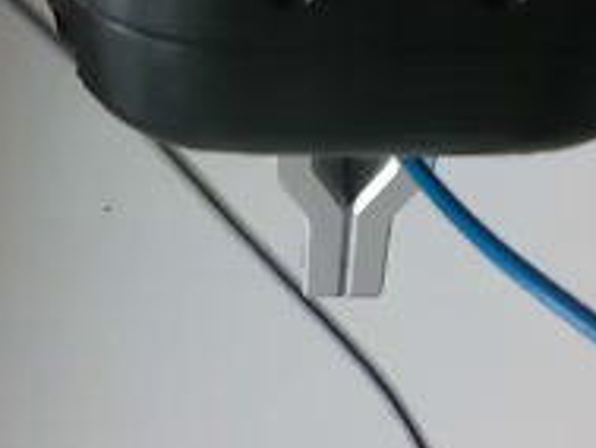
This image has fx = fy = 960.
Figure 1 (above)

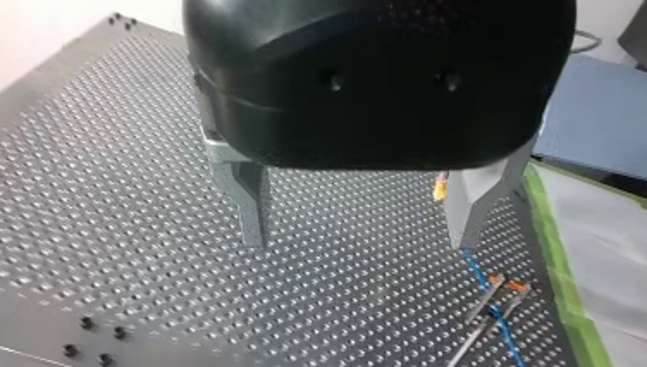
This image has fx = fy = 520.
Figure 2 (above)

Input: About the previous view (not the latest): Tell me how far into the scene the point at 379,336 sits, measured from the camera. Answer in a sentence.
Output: It's 0.404 metres away.
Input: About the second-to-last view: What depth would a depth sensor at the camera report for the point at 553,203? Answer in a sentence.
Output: It's about 0.391 metres away.
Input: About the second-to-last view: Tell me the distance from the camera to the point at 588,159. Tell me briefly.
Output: About 0.392 metres.
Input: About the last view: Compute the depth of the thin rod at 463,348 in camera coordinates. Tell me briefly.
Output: Looks like 0.481 metres.
